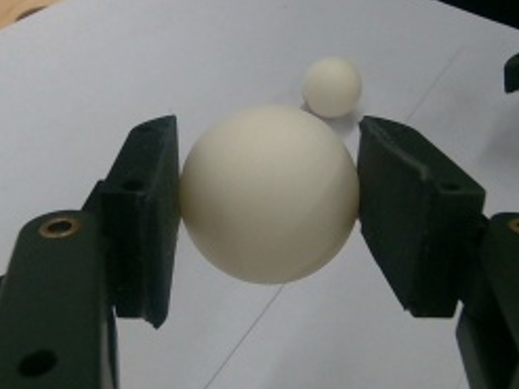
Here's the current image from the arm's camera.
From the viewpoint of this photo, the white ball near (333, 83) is 29 cm away.
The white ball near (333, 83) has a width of 4 cm.
